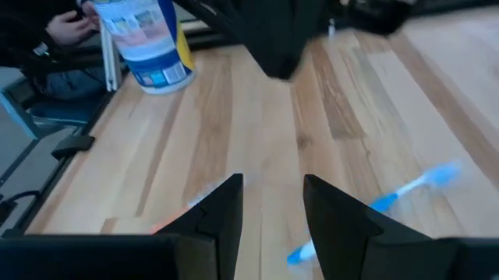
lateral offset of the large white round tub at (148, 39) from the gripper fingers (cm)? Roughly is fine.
The lateral offset of the large white round tub at (148, 39) from the gripper fingertips is 16 cm left.

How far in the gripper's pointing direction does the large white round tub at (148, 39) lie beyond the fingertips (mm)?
Looking down the gripper's axis, the fingertips are behind the large white round tub at (148, 39) by 304 mm.

